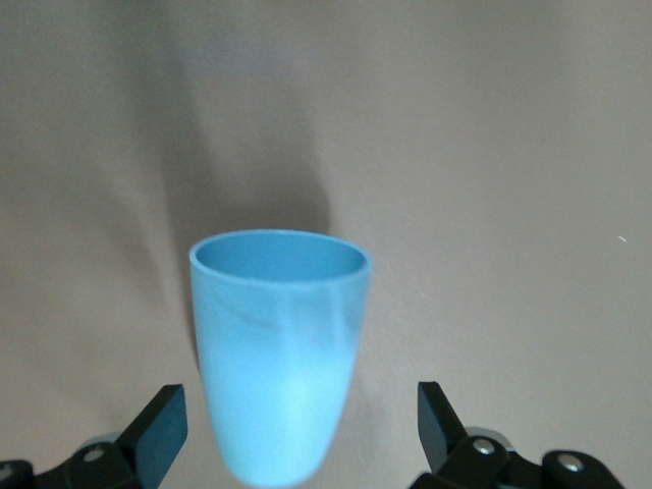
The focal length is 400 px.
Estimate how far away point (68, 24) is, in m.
0.181
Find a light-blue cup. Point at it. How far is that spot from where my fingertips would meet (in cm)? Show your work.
Where the fingertips would meet: pixel (302, 389), depth ≈ 16.4 cm
Light-blue cup: pixel (279, 295), depth ≈ 15.2 cm
Ahead = object depth - fingertip depth = 15.2 - 16.4 = -1.2 cm
Right of the fingertips ≈ -0.8 cm
Down from the fingertips ≈ -4.1 cm
Straight-line distance = √(ahead² + right² + down²) = √((-1.2)² + (-0.8)² + (-4.1)²) = 4.3 cm
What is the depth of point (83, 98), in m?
0.187
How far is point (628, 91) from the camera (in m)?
0.231
